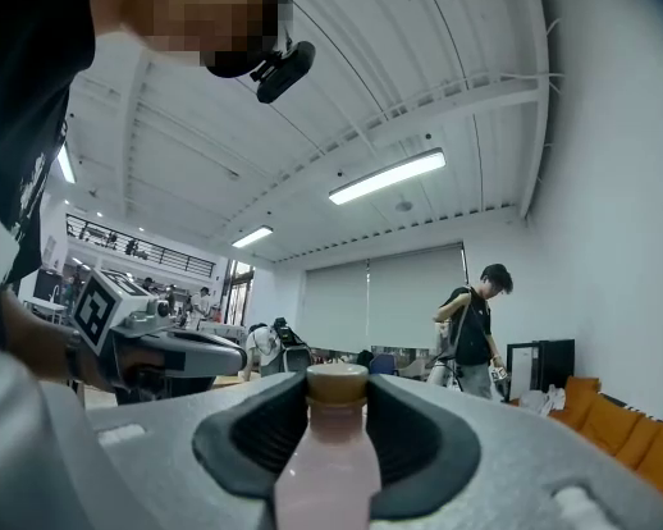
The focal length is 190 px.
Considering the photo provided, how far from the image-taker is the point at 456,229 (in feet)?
9.73

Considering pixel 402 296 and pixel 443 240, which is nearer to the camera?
pixel 443 240

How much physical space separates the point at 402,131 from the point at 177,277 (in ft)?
23.66

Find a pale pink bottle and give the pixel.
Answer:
(323, 488)

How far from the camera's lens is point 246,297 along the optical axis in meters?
5.64

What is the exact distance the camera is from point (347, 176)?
7.811 ft

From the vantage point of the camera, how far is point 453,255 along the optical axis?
3.10 m

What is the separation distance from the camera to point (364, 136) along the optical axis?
1571mm

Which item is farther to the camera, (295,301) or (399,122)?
(295,301)

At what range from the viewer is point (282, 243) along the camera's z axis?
4589 mm

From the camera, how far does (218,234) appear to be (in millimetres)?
4031

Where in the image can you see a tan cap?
(337, 383)

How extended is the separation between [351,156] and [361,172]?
1.536ft

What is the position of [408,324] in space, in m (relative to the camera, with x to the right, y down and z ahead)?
(1.409, 1.069, 3.259)

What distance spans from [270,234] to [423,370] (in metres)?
3.87

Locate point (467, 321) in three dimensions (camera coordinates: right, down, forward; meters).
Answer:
(1.125, 0.455, 1.354)

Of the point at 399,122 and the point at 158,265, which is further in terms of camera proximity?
the point at 158,265

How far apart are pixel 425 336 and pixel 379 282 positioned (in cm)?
137.3

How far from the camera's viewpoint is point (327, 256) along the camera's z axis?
464.6 cm
